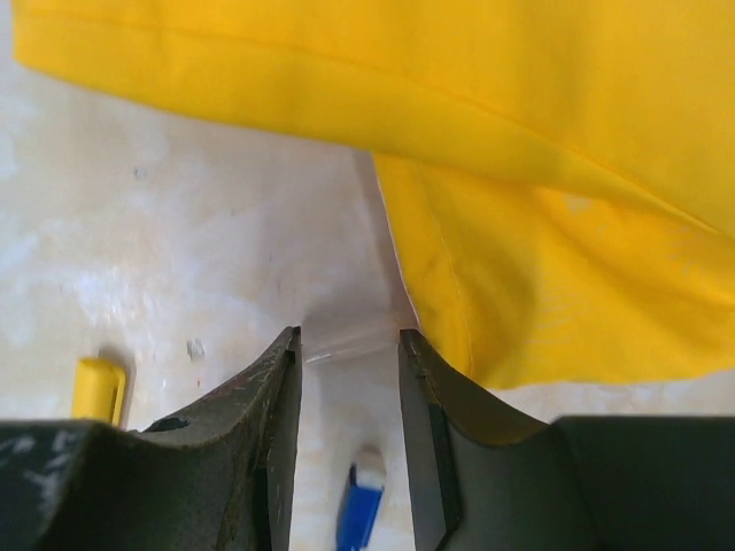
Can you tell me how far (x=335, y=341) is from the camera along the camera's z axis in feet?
0.51

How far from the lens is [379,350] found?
0.16 m

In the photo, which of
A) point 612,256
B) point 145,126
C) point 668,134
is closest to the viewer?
point 668,134

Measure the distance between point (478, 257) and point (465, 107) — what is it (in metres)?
0.04

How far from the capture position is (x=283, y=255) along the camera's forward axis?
0.496ft

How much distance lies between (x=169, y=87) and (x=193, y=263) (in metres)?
0.06

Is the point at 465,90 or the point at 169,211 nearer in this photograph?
the point at 465,90

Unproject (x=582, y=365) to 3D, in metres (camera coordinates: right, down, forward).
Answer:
(0.060, 0.024, 0.124)

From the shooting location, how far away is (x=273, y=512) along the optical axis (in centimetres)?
9.0

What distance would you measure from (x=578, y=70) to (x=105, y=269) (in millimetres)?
149

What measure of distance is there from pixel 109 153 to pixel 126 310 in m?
0.05

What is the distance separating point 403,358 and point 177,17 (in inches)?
4.33

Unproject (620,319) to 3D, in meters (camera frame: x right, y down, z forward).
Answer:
(0.068, 0.011, 0.120)

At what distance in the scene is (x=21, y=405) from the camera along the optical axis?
154 mm

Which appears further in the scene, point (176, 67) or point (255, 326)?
point (255, 326)

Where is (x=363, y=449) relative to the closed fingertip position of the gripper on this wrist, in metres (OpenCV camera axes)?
(0.002, 0.041, 0.012)

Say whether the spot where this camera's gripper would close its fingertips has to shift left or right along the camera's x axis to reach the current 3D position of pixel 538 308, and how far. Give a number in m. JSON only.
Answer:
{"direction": "right", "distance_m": 0.051}

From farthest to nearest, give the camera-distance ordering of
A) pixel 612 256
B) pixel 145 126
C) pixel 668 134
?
pixel 145 126 > pixel 612 256 > pixel 668 134

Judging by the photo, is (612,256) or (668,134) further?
(612,256)

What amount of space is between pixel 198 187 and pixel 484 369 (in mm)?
107

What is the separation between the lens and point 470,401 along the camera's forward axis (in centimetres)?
8.7

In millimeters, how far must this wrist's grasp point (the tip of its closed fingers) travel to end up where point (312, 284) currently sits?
24

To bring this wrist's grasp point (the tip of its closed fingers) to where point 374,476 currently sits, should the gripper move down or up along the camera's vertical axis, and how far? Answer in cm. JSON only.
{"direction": "down", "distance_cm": 4.8}

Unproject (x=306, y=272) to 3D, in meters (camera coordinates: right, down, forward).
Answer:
(-0.021, -0.002, 0.152)

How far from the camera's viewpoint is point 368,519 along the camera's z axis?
0.493 ft

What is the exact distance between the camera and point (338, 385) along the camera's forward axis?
0.518 ft

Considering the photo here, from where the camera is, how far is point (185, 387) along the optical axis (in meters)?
0.15
